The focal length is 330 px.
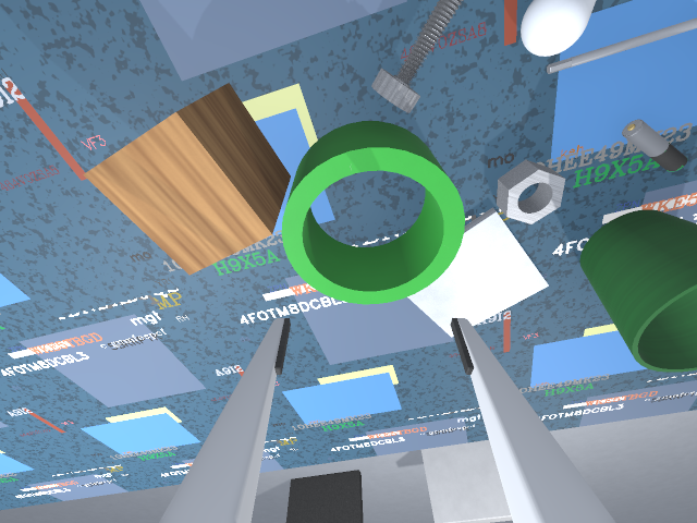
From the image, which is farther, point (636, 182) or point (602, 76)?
point (636, 182)

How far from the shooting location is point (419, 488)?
2196 millimetres

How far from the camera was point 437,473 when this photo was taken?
5.492ft

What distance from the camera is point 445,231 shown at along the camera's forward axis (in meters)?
0.17

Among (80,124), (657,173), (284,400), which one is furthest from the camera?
(284,400)

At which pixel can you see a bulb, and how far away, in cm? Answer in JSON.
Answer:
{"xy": [554, 24], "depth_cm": 13.9}

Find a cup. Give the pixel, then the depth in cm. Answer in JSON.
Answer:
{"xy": [645, 282], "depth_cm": 18.4}

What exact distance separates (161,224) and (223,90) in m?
0.07

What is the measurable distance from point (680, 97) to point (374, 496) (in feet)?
8.87

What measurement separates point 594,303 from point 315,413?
0.30 metres

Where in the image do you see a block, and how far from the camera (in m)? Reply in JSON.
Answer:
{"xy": [198, 181], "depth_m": 0.133}

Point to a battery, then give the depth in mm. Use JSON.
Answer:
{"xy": [653, 145], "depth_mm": 186}

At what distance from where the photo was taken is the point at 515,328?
292mm

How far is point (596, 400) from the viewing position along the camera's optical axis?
366mm

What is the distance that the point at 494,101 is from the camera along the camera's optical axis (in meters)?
0.18

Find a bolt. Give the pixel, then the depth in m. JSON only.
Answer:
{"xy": [426, 39], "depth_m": 0.150}

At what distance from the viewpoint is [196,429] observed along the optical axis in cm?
39.0

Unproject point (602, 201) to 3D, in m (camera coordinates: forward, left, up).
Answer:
(0.218, -0.170, 0.040)

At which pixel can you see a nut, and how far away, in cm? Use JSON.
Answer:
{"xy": [538, 199], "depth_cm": 20.8}

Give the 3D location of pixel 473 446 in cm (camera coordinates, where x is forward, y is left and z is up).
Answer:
(172.5, -66.1, -97.9)

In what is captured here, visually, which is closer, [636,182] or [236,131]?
[236,131]

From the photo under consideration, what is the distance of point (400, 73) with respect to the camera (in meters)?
0.16

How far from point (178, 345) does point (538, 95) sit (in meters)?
0.33
